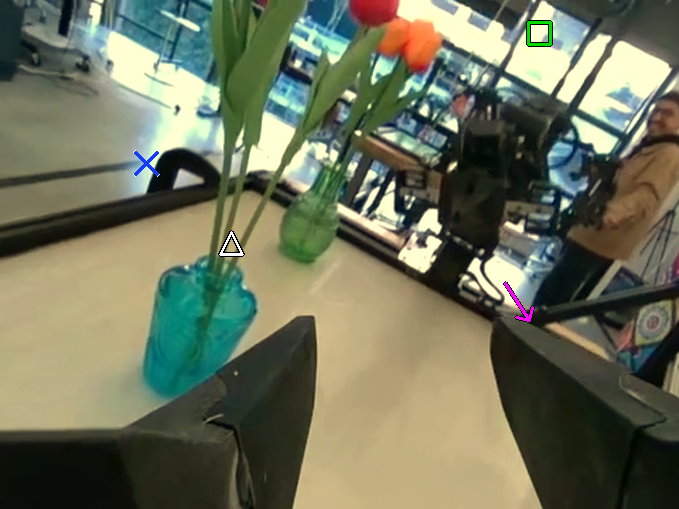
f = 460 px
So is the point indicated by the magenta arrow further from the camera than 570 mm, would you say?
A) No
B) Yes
B) Yes
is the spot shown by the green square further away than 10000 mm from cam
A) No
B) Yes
A) No
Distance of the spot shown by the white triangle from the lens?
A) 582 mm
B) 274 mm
A) 582 mm
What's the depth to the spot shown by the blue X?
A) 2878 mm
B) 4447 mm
A) 2878 mm
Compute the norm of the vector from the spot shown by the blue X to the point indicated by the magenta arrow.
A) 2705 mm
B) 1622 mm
A) 2705 mm
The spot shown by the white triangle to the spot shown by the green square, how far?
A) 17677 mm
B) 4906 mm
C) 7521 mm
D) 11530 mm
B) 4906 mm
